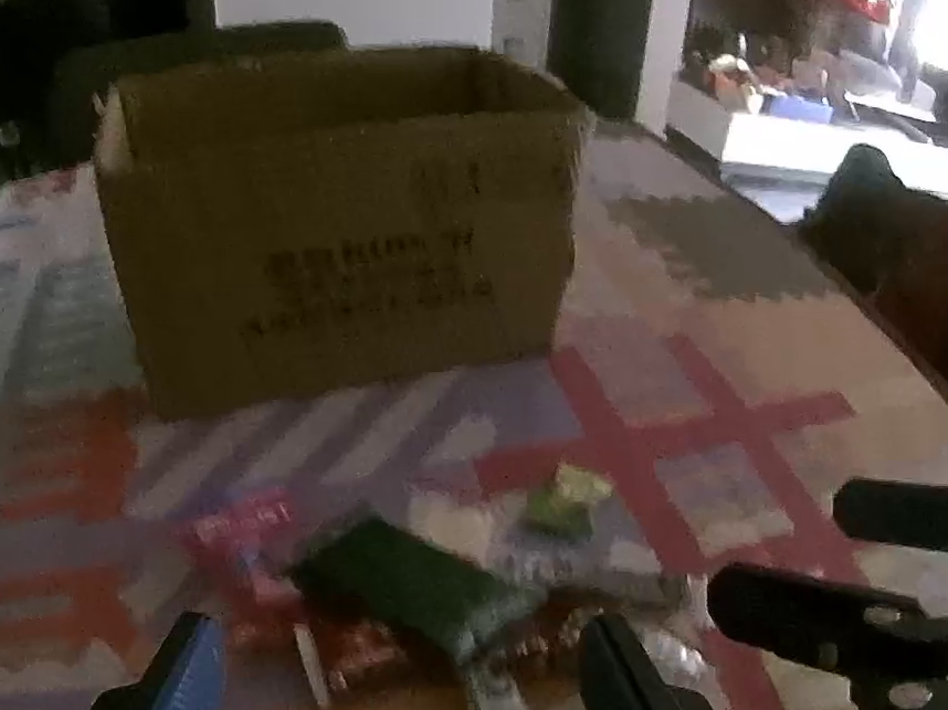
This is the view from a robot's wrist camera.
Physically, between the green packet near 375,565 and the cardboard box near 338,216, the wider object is the cardboard box.
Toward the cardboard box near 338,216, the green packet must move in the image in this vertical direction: up.
